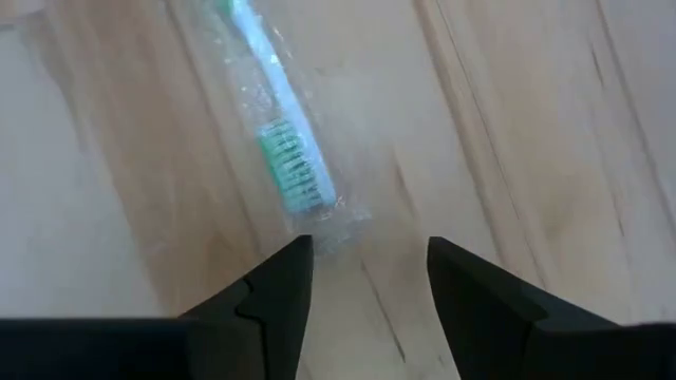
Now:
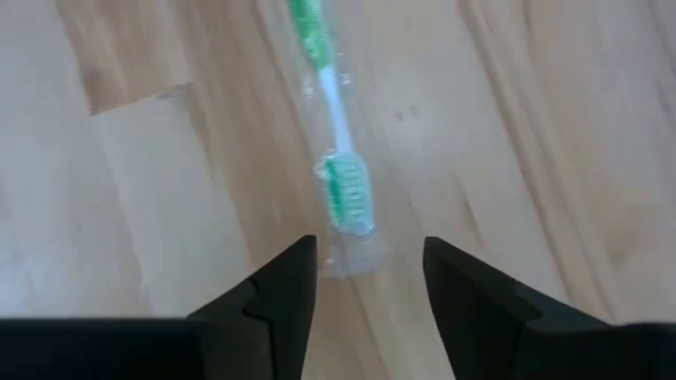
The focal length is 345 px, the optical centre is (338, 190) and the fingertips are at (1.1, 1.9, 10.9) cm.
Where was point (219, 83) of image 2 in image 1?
[86, 17]
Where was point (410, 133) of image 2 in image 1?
[334, 92]
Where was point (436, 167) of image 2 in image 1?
[365, 132]
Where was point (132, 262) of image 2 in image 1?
out of view
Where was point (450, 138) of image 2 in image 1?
[380, 99]
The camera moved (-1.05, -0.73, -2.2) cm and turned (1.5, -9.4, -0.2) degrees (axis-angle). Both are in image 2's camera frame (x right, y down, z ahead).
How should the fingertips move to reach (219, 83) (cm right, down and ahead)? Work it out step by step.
In image 1: (86, 17)
Lens distortion: small
Corrected for the turn = (86, 17) rotated by (-1.5, 9.4, 0.2) degrees = (167, 43)
Shift in x = 167 − 219 = -52 px
Pixels from centre = 167 − 338 = -171 px
Depth = (focal length × move right − pixels from centre × move ahead) ÷ shift = (345 × (-1.05) − (-171) × (-2.2)) ÷ (-52) = (-362.25 − 376.2) ÷ (-52) = -738.45 ÷ (-52) = 14.2 cm
Right of the camera = (x − centre x) × depth ÷ focal length = (219 − 338) × 14.2 ÷ 345 = -4.9 cm
Down from the camera = (y − centre y) × depth ÷ focal length = (83 − 190) × 14.2 ÷ 345 = -4.4 cm
From the fingertips = (right, down, depth) − fingertips = (-4.9, -4.4, 14.2) − (1.1, 1.9, 10.9) = (-6.0, -6.3, 3.3) cm
If I closed now, would that point be between the fingertips? no
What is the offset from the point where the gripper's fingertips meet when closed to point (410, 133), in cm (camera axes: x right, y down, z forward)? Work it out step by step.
In image 1: (334, 92)
Lens distortion: small
Corrected for the turn = (334, 92) rotated by (-1.5, 9.4, 0.2) degrees = (391, 101)
Shift in y = 101 − 133 = -32 px
Pixels from centre = 101 − 190 = -89 px
Depth = (focal length × move down − pixels from centre × move ahead) ÷ shift = (345 × (-0.73) − (-89) × (-2.2)) ÷ (-32) = (-251.85 − 195.8) ÷ (-32) = -447.65 ÷ (-32) = 14.0 cm
Right of the camera = (x − centre x) × depth ÷ focal length = (410 − 338) × 14.0 ÷ 345 = 2.9 cm
Down from the camera = (y − centre y) × depth ÷ focal length = (133 − 190) × 14.0 ÷ 345 = -2.3 cm
From the fingertips = (right, down, depth) − fingertips = (2.9, -2.3, 14.0) − (1.1, 1.9, 10.9) = (1.8, -4.2, 3.1) cm
If I closed now, would that point be between the fingertips? no
